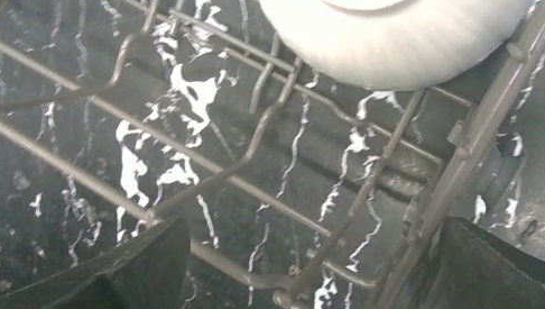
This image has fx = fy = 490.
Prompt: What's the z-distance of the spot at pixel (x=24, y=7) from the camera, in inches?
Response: 11.9

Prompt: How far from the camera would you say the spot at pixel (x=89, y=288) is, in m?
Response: 0.091

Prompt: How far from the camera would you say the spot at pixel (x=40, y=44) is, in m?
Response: 0.303

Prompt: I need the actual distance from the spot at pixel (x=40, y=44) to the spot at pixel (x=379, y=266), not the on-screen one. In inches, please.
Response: 9.3

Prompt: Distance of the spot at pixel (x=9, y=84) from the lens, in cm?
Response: 32.1

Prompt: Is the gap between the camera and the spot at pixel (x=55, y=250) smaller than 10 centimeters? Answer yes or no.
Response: No

